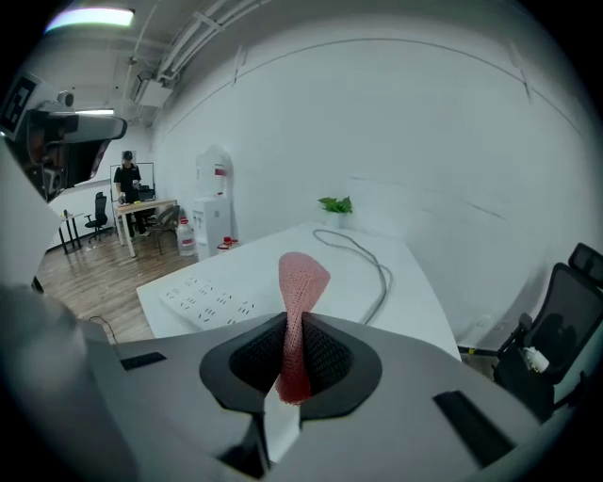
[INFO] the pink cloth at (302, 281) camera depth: 11.8 centimetres
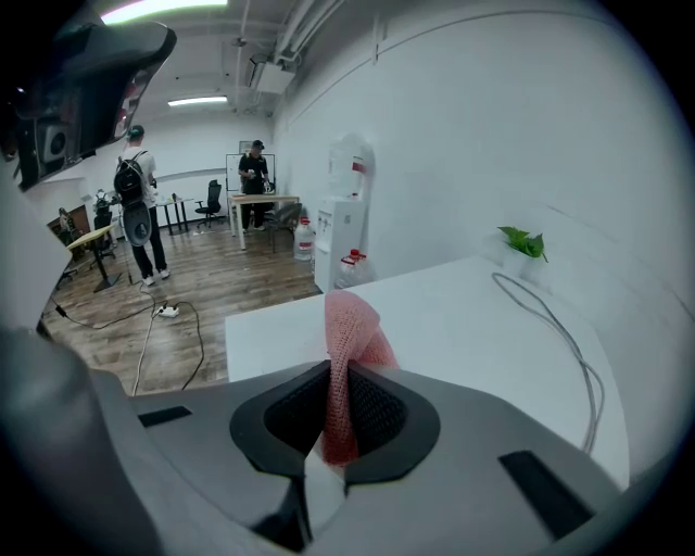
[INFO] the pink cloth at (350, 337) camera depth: 11.2 centimetres
